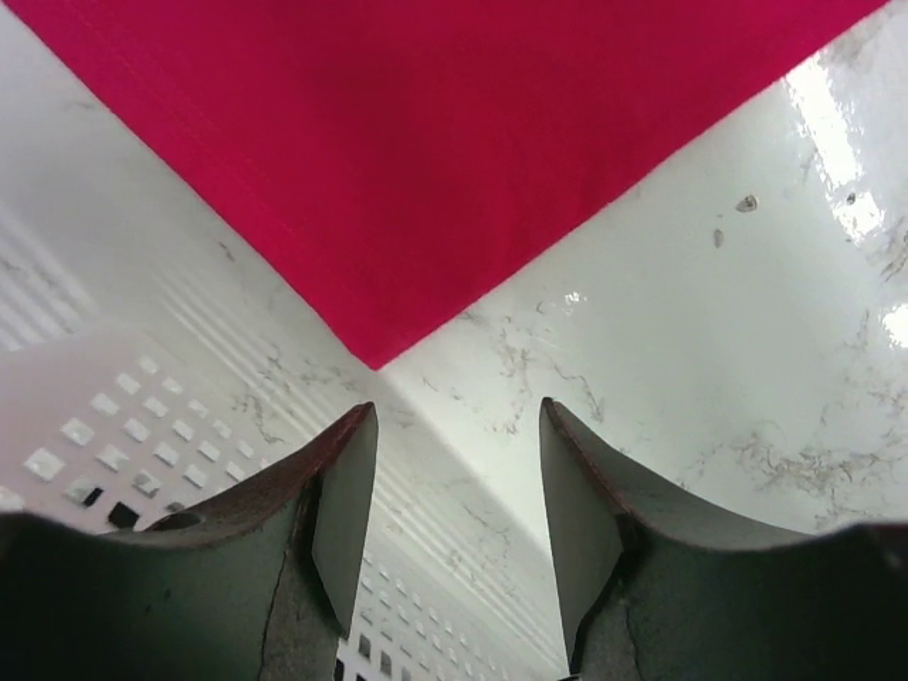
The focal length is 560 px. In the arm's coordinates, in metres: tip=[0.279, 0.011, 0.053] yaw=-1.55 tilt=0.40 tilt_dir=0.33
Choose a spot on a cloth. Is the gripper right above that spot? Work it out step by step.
Cloth: pixel (399, 149)
Where the gripper would land: (473, 340)
Offset right in the picture ≈ -0.021 m
Offset up in the picture ≈ 0.061 m
Picture right, in the arm's axes = (cos(yaw), sin(yaw)) = (cos(-1.55), sin(-1.55)) = (0.021, -1.000)
Picture up, in the arm's axes = (-sin(yaw), cos(yaw)) = (1.000, 0.021)
Move = offset right × picture right + offset up × picture up = -0.021 × (0.021, -1.000) + 0.061 × (1.000, 0.021) = (0.061, 0.022) m
Target = tip + move = (0.279, 0.011) + (0.061, 0.022) = (0.340, 0.033) m
Distance to move = √(0.061² + 0.022²) = 0.065 m
Lined up (within 0.02 m)? 0.065 ≥ 0.02, so no
